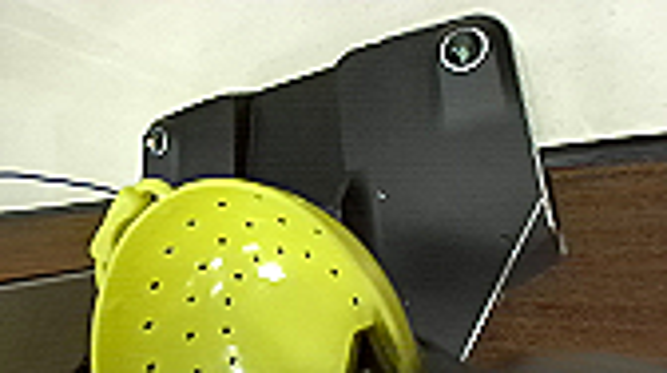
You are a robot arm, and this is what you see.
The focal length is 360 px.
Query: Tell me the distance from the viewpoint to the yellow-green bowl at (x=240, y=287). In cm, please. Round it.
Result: about 15 cm
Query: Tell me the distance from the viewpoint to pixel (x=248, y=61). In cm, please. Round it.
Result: about 81 cm
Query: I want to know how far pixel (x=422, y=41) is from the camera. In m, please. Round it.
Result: about 0.46 m
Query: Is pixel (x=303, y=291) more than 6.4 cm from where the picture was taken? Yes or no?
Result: yes
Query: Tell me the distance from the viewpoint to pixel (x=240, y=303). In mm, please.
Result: about 151 mm
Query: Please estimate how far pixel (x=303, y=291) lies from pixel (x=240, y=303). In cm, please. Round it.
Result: about 3 cm
